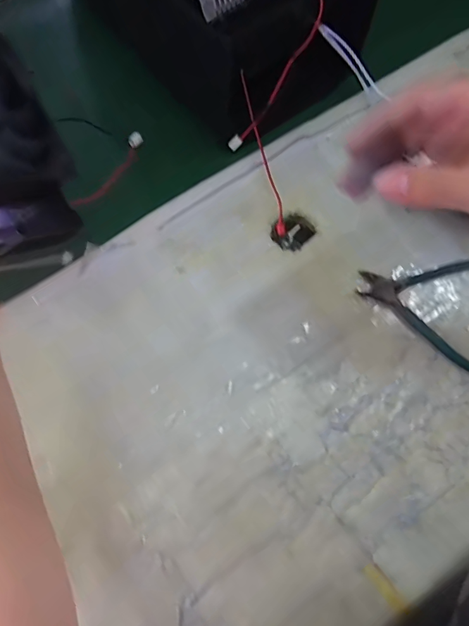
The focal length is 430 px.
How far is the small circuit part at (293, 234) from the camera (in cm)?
43.8
